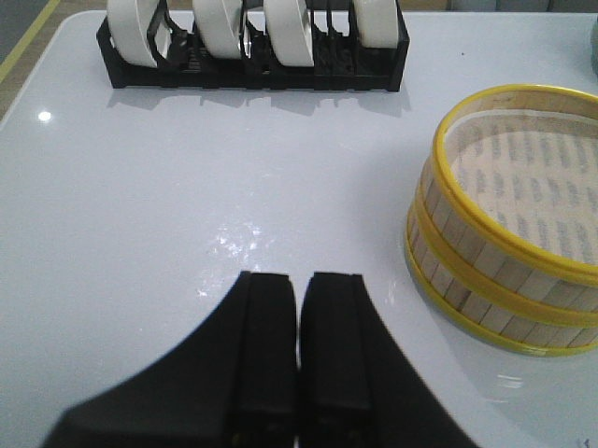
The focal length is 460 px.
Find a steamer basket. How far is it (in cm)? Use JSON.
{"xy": [501, 247], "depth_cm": 32.7}
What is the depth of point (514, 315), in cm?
36.7
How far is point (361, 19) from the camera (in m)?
0.598
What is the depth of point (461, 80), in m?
0.670
